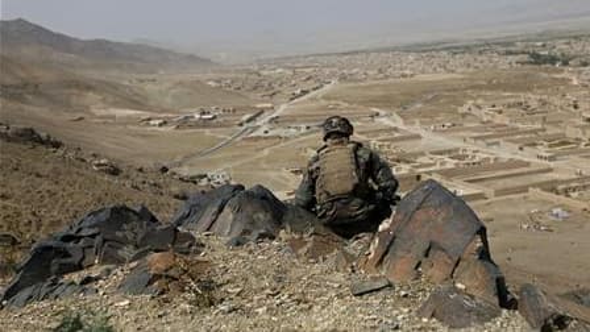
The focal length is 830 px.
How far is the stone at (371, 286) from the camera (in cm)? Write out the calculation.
Endpoints: (350, 291), (389, 281)
Actual size ≈ 32.8 cm
Apparent size = √((389 - 350)² + (291 - 281)²) = 40 px
Depth = focal length × actual size / apparent size = 830 × 32.8 / 40 = 680.6 cm
